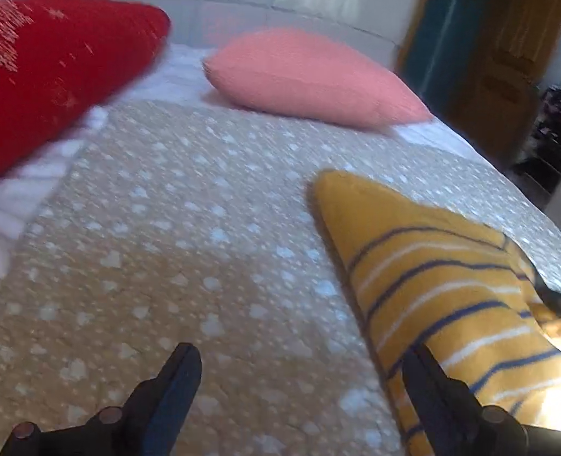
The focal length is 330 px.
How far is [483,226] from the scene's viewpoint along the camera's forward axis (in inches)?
11.36

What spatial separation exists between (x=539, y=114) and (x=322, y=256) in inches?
99.60

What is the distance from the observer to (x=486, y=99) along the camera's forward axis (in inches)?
98.15

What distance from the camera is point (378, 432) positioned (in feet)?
0.55

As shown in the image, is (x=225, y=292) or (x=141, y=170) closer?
(x=225, y=292)

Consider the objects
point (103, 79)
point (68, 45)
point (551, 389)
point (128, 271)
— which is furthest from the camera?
point (103, 79)

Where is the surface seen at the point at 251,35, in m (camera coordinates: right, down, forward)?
(-0.057, -0.353, 0.535)

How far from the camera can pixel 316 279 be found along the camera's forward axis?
27.0 centimetres

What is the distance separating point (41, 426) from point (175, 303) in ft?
0.41

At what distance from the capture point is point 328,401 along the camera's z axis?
18.3 centimetres

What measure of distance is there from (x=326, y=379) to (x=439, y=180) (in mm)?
439

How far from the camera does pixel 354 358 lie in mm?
213

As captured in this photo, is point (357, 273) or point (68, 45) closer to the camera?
point (357, 273)

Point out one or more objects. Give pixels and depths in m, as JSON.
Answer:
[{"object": "pink pillow", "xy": [311, 78], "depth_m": 0.521}, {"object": "striped yellow garment", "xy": [446, 307], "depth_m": 0.174}]

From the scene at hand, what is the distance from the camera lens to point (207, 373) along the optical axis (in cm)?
18.3

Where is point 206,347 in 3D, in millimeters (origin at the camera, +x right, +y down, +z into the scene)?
(-48, 75, 198)

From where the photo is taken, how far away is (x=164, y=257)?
0.25 m

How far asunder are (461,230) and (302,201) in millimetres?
170
